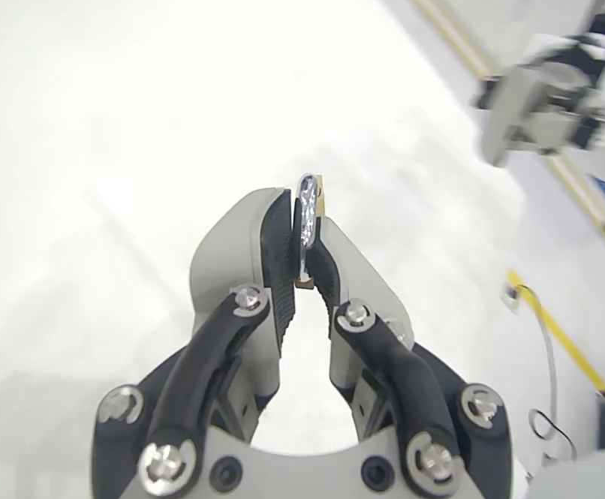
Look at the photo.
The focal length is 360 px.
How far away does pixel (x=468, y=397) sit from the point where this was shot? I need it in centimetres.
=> about 7.7 cm
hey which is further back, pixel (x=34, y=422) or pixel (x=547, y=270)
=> pixel (x=547, y=270)
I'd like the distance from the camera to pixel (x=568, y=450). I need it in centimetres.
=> about 161.1 cm
